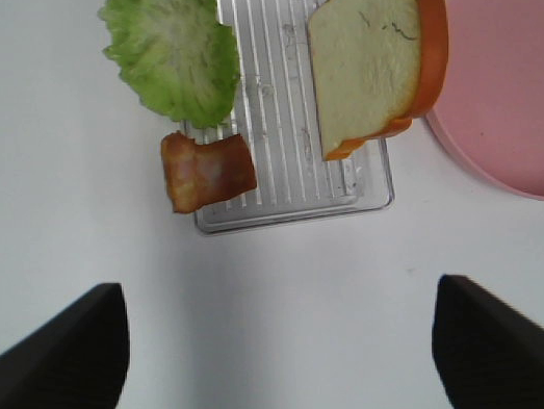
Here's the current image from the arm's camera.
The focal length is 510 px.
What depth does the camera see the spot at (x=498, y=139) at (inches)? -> 16.1
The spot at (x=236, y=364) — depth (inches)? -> 14.2
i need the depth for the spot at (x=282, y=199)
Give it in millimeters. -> 375
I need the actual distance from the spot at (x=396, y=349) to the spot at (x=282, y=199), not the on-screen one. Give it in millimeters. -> 138
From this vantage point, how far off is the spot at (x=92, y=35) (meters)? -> 0.359
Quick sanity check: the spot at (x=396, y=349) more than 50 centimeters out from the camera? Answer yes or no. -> No.
